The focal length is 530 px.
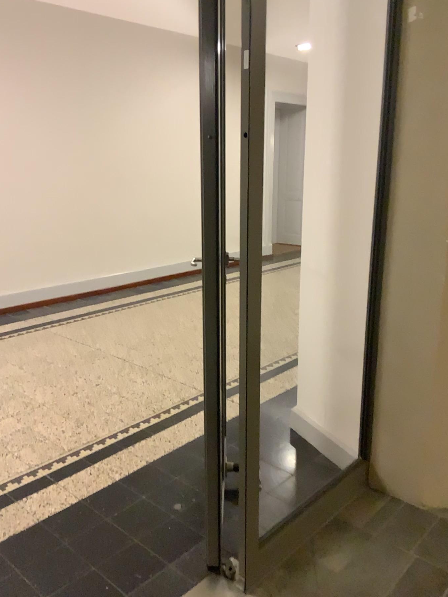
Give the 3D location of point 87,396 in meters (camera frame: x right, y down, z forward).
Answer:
(-0.88, 0.63, 3.43)

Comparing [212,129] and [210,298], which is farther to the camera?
[210,298]

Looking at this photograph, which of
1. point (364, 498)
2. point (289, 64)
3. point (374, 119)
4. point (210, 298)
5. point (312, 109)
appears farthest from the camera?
point (289, 64)

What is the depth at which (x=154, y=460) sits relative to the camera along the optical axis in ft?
8.85

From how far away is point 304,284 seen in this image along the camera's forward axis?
272 cm

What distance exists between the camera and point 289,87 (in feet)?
12.5

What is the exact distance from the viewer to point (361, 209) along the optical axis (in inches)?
91.5

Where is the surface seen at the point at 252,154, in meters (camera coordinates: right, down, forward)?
(0.09, -0.47, 1.72)

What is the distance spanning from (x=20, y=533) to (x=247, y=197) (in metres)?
1.63

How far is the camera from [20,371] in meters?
3.84

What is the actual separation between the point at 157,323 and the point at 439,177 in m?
3.27

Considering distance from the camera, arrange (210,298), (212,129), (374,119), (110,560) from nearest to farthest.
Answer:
(212,129), (210,298), (110,560), (374,119)

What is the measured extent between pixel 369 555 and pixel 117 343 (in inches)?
111

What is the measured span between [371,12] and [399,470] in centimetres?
198

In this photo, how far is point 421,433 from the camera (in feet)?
7.58

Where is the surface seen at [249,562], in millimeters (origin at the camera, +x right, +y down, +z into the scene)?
(95, 978, 1979)

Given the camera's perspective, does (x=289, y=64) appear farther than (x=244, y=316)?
Yes

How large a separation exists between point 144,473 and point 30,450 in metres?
0.66

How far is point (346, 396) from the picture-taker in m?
2.57

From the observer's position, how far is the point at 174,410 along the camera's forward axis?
10.6 feet

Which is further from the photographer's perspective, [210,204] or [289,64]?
[289,64]

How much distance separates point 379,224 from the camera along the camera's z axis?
2257mm

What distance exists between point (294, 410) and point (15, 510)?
146 centimetres
